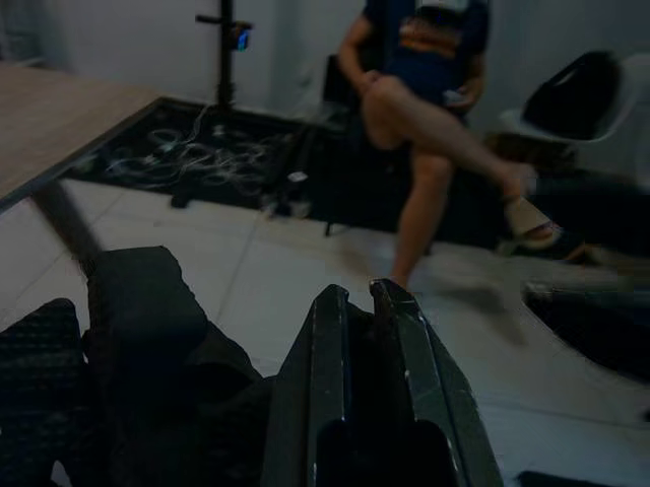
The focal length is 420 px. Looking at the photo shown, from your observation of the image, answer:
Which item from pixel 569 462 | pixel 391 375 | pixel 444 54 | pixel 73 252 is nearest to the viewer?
pixel 391 375

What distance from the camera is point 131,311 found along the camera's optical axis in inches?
5.09

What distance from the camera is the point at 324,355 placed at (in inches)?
2.96

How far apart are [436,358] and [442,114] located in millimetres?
1088

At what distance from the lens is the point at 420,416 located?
0.064m

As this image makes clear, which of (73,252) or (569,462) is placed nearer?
(73,252)

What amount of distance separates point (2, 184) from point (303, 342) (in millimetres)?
416

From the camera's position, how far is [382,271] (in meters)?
1.380

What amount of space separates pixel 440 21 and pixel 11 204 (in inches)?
50.01

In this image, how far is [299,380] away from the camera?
0.072m

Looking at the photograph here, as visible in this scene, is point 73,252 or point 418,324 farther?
point 73,252

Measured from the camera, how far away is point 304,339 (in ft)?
0.279

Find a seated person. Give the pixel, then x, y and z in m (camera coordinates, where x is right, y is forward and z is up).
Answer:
(428,111), at (0.249, 1.056, 0.329)

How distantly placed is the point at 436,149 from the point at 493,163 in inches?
6.08

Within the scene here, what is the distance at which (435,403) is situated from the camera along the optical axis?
66 millimetres

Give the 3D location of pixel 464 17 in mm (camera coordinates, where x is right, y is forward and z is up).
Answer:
(417, 1286, 691)

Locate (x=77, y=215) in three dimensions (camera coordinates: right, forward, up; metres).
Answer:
(-0.373, 0.612, 0.037)

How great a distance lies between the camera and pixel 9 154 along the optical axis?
417 millimetres
